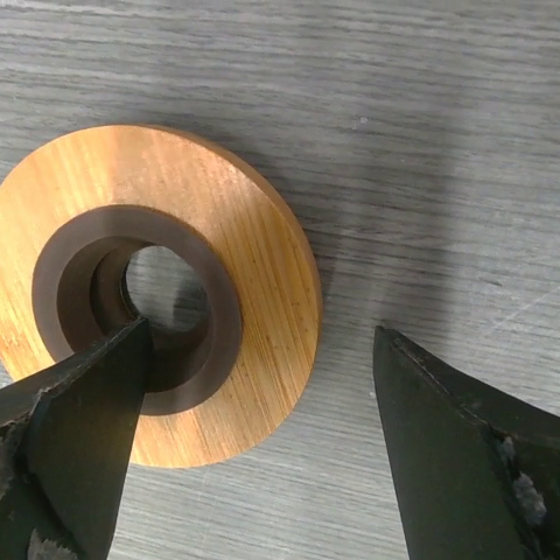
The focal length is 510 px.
Input: How far is the round wooden collar near (123, 187) from the end effector fingertips? In centimetres, please.
Output: 5.7 centimetres, roughly.
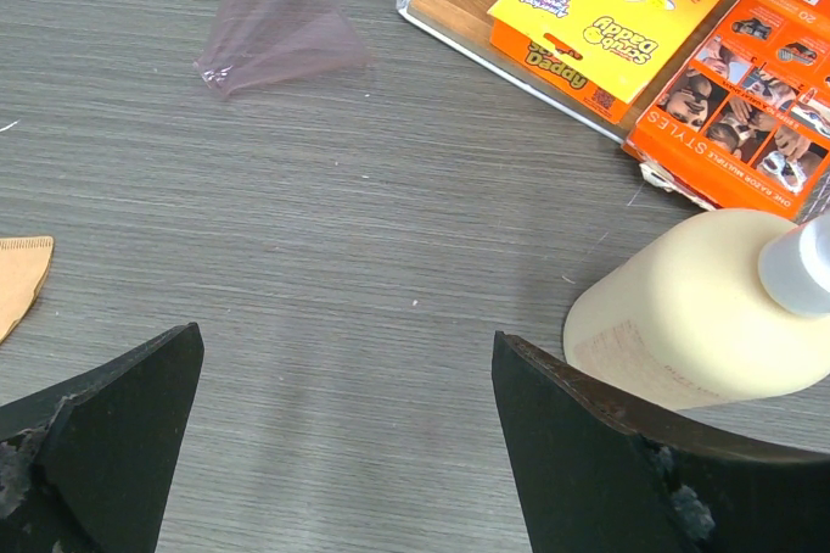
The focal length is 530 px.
Input: How far is the cream bottle near (713, 324) from the end effector fingertips? In centimetres, please.
Output: 14.7 centimetres, roughly.
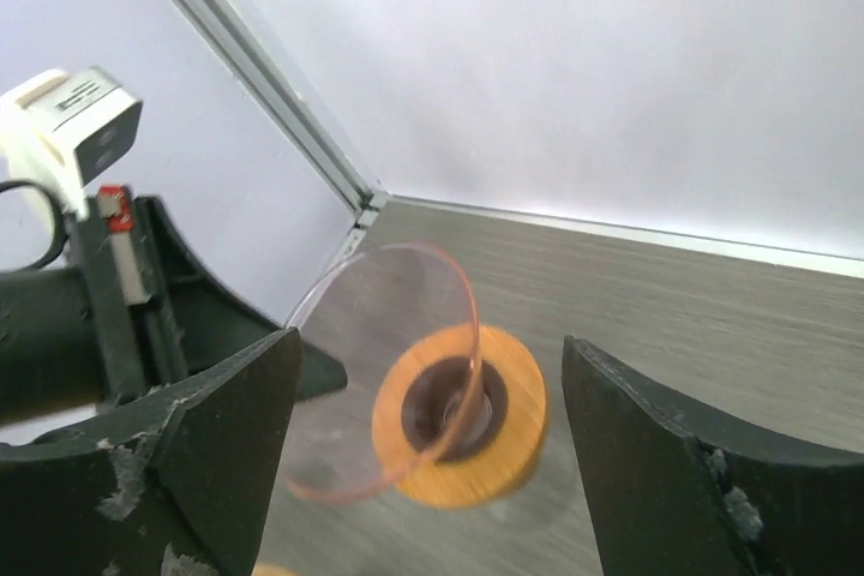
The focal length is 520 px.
Input: How far is the round wooden collar near (459, 483) from the end effector fingertips? In centimetres, please.
Output: 13.0 centimetres, roughly.
